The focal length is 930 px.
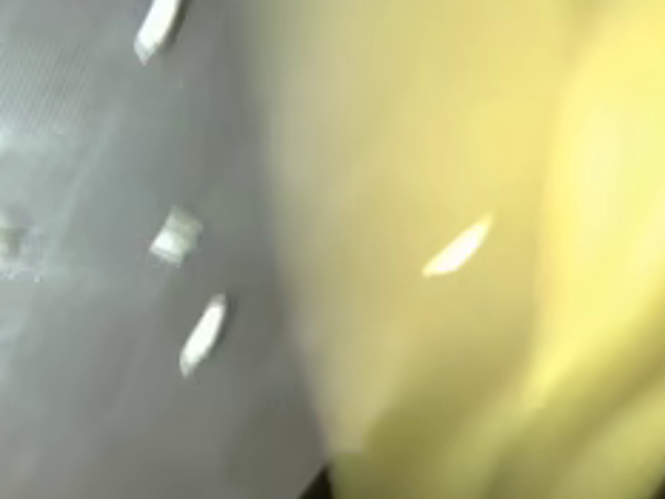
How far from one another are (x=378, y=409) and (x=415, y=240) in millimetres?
18

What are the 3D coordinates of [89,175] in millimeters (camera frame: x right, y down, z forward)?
(-24, -8, 96)

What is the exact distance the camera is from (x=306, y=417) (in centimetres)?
10.0

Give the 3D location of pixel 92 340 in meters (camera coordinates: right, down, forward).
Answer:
(-0.024, 0.009, 0.101)

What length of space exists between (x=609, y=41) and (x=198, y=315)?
0.050m

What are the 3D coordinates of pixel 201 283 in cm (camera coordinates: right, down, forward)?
(-1.3, 0.3, 9.8)

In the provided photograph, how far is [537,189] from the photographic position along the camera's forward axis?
0.294ft

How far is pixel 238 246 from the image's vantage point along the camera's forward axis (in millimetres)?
96

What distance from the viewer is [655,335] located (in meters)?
0.092

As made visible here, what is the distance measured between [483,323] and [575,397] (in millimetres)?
12

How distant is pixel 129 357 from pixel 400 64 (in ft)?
0.137

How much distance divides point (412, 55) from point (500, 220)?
0.73 inches

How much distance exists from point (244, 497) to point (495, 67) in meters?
0.053

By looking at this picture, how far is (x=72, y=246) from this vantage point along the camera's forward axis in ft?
0.323

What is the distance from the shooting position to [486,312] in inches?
3.67

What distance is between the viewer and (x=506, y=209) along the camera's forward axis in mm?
91

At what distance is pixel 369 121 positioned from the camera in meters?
0.091

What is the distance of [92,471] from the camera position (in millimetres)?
105
